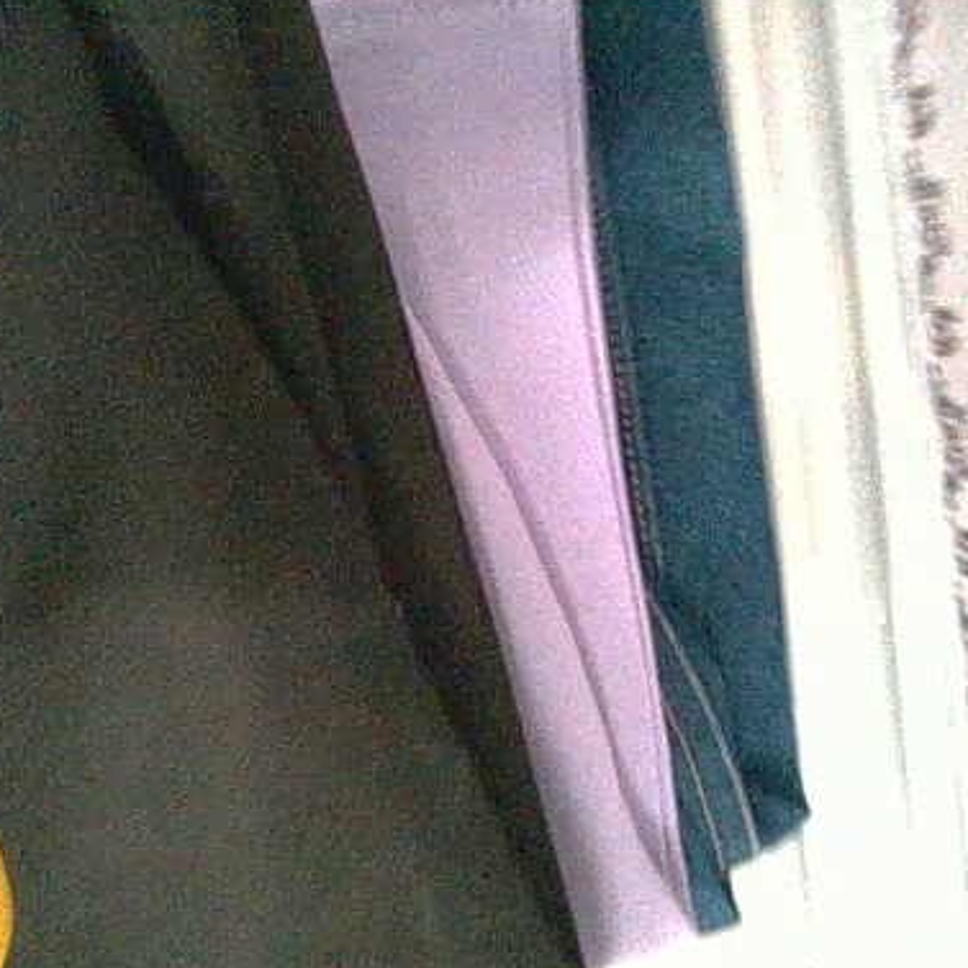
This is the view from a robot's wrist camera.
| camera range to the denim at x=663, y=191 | 207 mm. |
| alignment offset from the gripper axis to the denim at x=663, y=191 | Right 34 mm, then up 38 mm. |
